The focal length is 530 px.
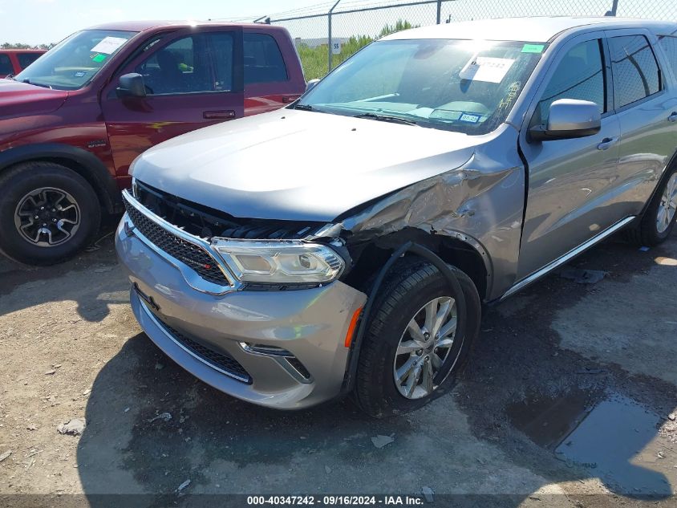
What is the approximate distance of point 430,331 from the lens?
2.53 meters

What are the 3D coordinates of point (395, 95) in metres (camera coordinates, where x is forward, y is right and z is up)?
(3.35, 0.36, 0.99)

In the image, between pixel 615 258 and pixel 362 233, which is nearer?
pixel 362 233

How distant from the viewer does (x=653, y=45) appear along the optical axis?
13.6ft

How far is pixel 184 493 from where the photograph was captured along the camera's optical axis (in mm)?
2188

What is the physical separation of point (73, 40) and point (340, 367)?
4658mm

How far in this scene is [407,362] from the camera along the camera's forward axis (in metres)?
2.51

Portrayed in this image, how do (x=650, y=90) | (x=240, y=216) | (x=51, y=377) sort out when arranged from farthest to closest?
(x=650, y=90) > (x=51, y=377) > (x=240, y=216)

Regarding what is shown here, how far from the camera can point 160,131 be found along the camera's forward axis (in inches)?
183

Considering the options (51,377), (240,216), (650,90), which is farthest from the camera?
(650,90)

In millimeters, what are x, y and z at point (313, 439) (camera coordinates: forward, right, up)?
(2473, -117, -857)

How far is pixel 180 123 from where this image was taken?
476cm

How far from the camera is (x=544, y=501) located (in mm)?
2138

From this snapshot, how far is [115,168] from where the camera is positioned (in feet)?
14.7

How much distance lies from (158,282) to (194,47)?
326 centimetres

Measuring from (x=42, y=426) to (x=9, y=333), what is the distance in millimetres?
1084

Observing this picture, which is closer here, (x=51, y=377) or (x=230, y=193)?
(x=230, y=193)

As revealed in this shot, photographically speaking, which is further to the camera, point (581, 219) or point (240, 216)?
point (581, 219)

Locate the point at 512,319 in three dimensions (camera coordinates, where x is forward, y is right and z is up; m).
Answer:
(3.56, 1.16, -0.44)

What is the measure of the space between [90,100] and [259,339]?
10.6 feet

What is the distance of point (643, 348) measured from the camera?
3.23 meters

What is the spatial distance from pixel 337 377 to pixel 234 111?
3523mm

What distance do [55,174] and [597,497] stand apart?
13.6ft
